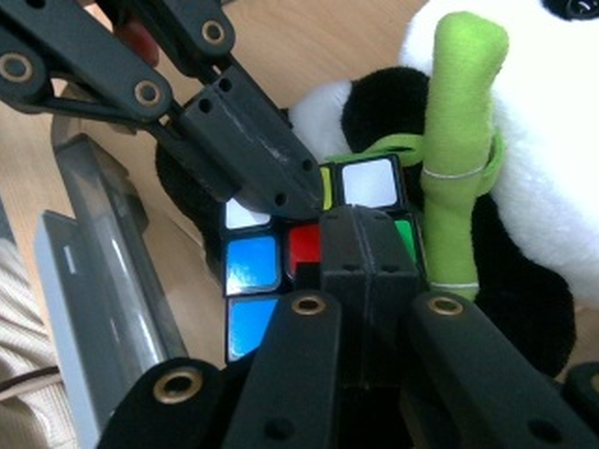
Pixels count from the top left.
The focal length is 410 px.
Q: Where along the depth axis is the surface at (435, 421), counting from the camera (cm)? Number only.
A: 6.2
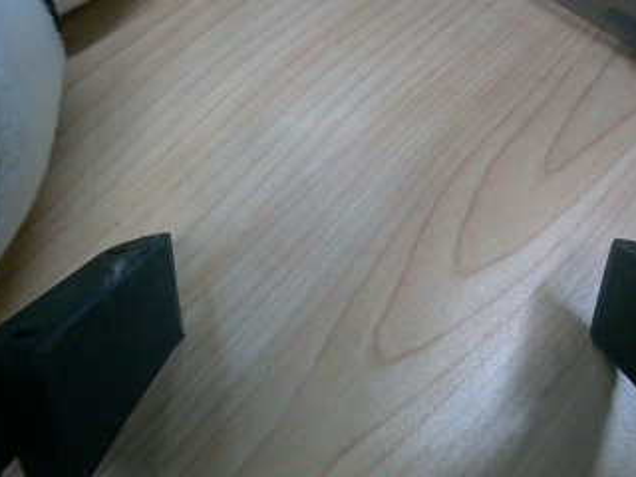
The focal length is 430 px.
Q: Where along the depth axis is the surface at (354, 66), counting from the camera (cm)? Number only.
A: 12.9
